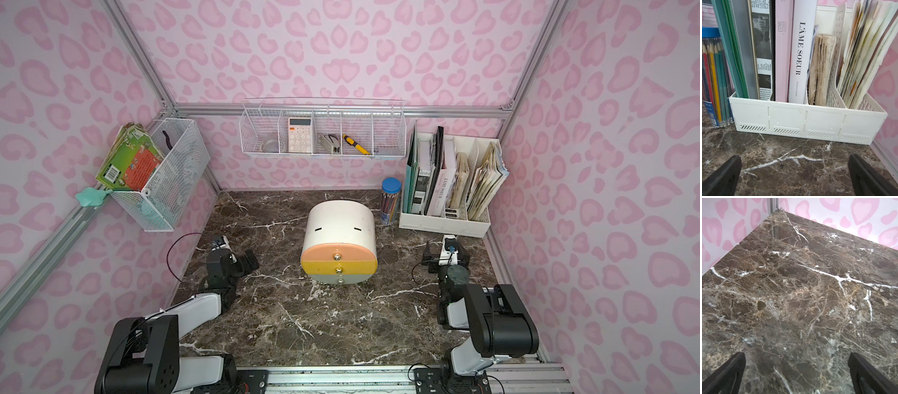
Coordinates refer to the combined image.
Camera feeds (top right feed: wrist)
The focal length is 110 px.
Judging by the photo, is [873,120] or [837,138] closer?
[873,120]

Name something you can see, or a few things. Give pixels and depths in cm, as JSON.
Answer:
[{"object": "pencil jar", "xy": [708, 75], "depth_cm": 20.7}, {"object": "white file rack", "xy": [807, 120], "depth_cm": 24.8}]

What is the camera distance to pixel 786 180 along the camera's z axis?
0.196m

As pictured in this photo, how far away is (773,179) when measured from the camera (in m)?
0.194

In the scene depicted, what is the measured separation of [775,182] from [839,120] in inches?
6.53

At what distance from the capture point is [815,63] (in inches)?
12.13

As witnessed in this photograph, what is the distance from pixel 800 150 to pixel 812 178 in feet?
0.188

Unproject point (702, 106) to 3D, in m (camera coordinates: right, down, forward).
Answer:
(-0.301, 0.025, 0.324)

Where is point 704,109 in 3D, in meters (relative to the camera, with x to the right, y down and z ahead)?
(-0.288, 0.032, 0.316)

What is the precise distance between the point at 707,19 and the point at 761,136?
419 mm

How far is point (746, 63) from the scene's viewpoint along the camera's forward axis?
0.723ft

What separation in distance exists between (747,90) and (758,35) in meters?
0.109

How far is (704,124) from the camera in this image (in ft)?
0.891

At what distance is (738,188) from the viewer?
17.5cm

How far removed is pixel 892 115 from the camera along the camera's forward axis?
1.072 feet

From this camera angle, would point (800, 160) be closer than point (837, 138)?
Yes

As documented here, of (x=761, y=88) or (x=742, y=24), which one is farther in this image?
(x=761, y=88)

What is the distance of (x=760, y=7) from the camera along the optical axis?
0.650 ft
